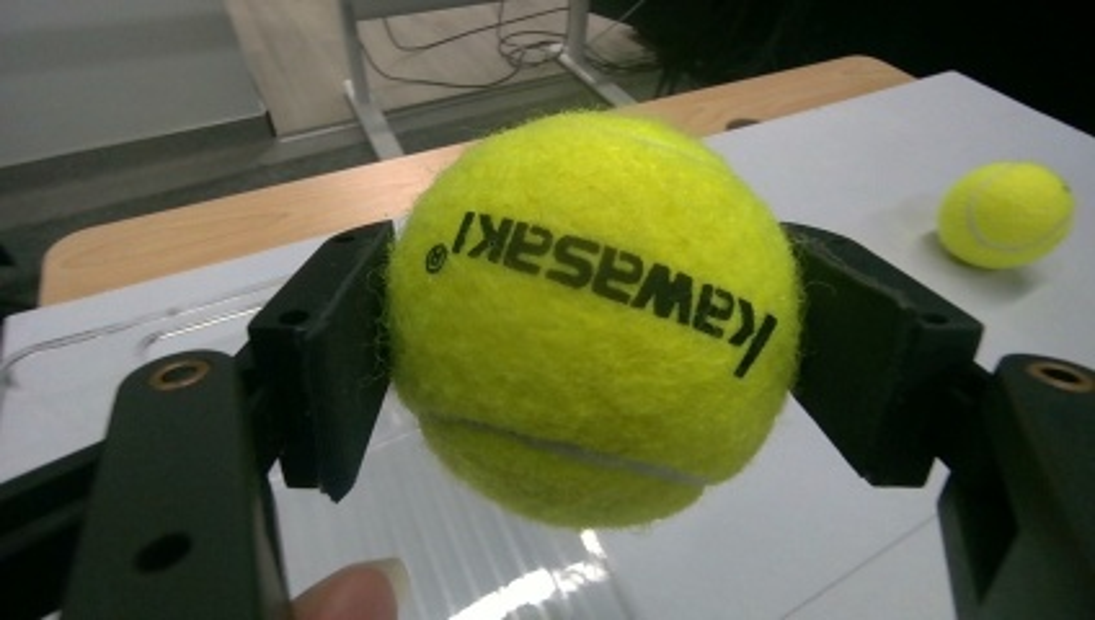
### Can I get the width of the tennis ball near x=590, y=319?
~67 millimeters

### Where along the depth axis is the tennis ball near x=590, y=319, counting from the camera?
~77 millimeters

